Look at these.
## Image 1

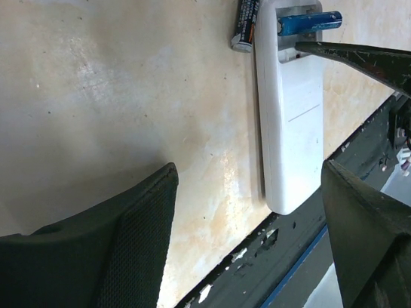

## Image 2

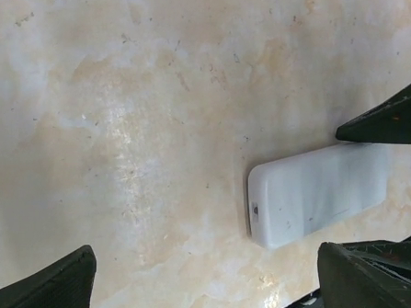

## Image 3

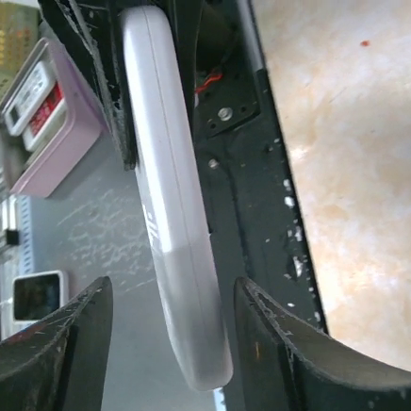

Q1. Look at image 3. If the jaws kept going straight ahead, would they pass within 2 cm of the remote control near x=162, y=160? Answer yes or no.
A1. No.

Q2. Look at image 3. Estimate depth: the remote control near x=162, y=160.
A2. 12.9 cm.

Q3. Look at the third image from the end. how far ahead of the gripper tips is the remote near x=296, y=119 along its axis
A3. 4.9 cm.

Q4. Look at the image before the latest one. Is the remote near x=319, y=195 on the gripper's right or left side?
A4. Right.

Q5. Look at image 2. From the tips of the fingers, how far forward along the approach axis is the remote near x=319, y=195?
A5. 9.3 cm.

